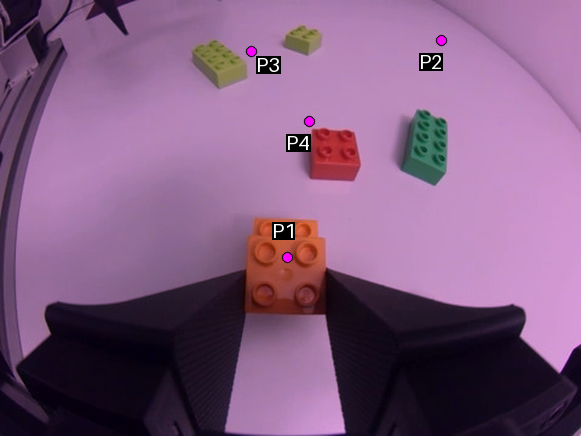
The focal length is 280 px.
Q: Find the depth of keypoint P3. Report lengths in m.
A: 0.266
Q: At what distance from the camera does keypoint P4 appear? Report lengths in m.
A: 0.217
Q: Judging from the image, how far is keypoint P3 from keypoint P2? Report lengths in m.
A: 0.333
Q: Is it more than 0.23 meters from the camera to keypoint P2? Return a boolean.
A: True
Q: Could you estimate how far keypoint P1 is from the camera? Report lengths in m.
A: 0.112
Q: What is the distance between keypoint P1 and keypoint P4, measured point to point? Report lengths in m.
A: 0.142
